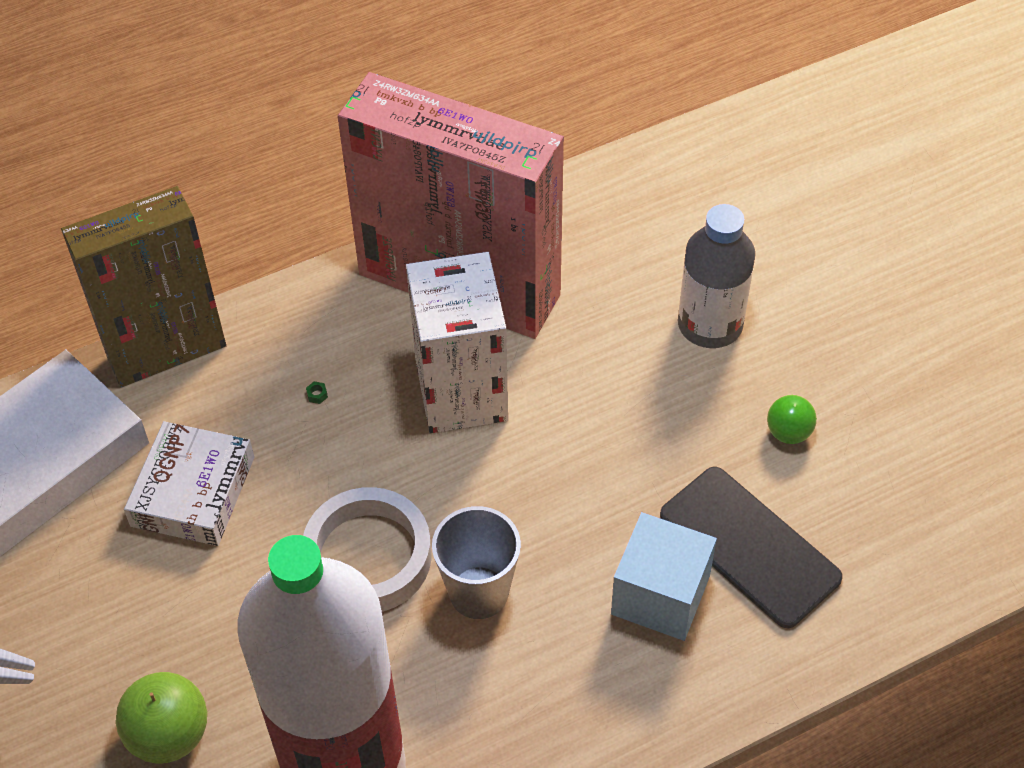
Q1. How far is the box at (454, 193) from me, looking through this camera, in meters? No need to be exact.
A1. 1.3 metres.

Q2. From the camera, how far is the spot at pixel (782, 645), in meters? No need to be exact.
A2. 1.3 metres.

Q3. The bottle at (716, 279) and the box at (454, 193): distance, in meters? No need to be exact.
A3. 0.2 metres.

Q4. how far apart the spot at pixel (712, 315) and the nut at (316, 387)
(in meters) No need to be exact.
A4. 0.3 metres.

